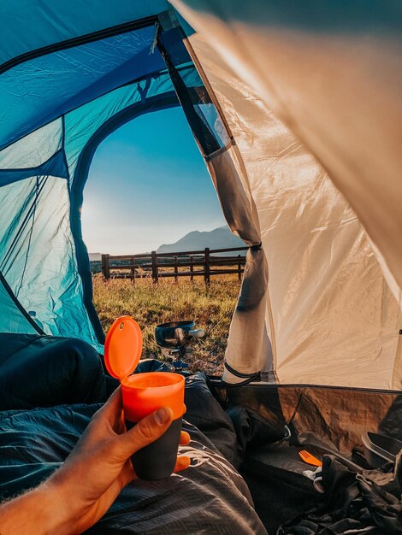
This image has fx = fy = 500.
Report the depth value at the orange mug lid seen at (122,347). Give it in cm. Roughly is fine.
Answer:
About 61 centimetres
